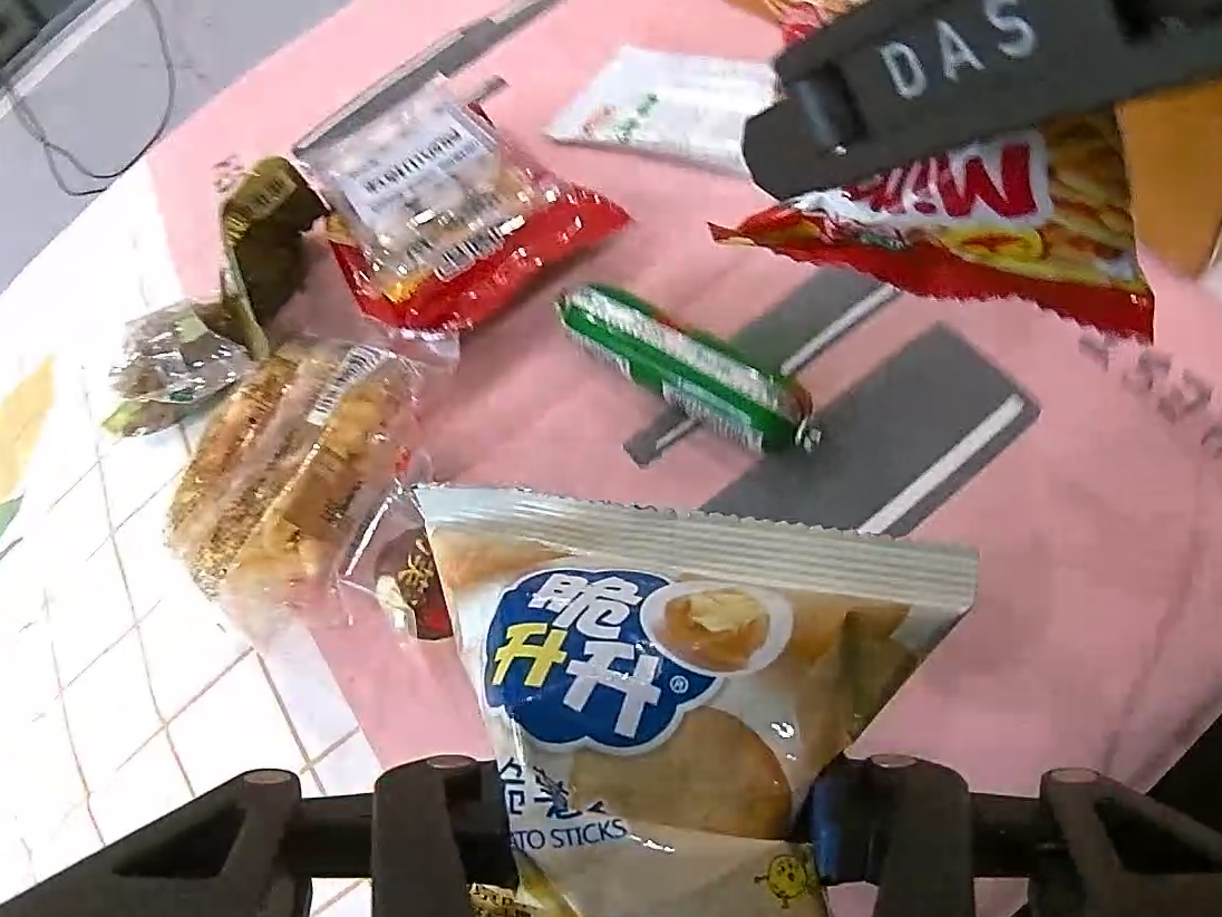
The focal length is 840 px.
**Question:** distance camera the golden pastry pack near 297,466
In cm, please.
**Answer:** 22.2

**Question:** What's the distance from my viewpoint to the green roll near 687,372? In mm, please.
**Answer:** 220

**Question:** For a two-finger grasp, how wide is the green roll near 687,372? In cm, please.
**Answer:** 2.2

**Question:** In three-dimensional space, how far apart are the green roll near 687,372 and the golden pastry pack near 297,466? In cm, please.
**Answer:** 11.5

